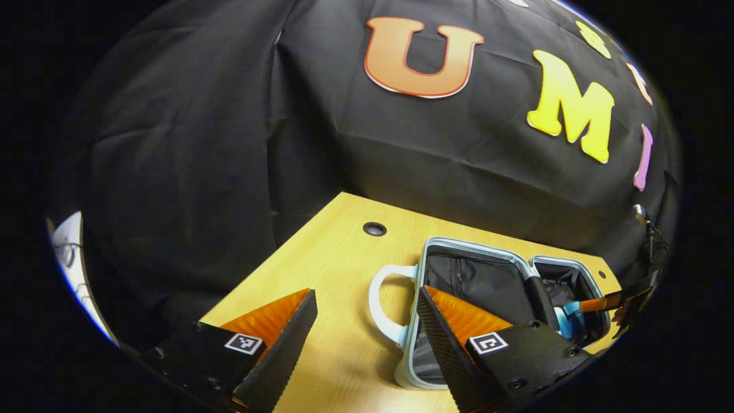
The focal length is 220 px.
(1) Given 23 inches, is the black cloth wall at (x=201, y=126) nearer the camera than that? Yes or no?
Solution: Yes.
(2) the camera and the point at (x=248, y=80) more than 9.6 inches apart? Yes or no?
Solution: Yes.
(3) Which sits in front relative to the camera, the point at (x=392, y=207) or the point at (x=473, y=179)?
Solution: The point at (x=473, y=179).
(4) How far is the point at (x=295, y=179) from me, looking through this camera?
Solution: ~22.4 inches.
(5) please estimate depth for the point at (x=490, y=115)
Solution: ~15.2 inches.
